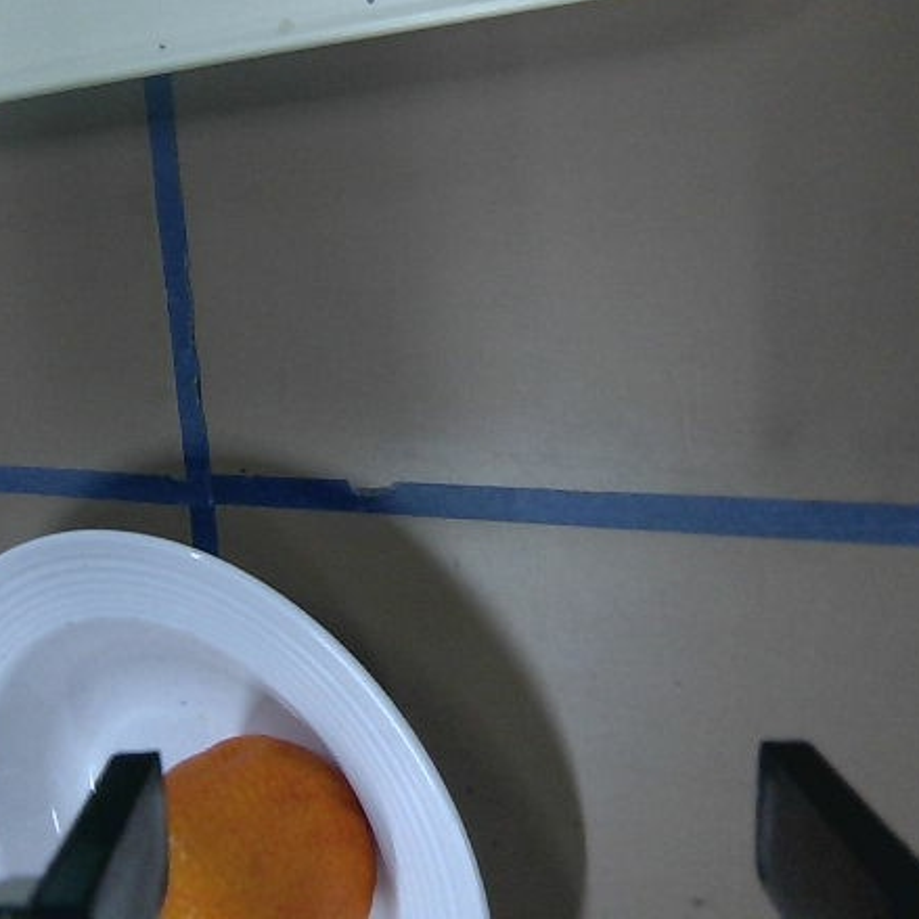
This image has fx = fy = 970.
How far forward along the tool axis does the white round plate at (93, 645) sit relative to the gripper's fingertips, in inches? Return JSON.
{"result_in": 5.9}
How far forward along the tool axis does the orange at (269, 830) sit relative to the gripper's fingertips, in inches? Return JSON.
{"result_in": 3.7}
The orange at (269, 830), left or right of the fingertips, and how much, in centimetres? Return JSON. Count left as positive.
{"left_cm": 4.3}
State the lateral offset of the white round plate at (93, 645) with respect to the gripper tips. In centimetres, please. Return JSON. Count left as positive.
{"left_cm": 10.6}
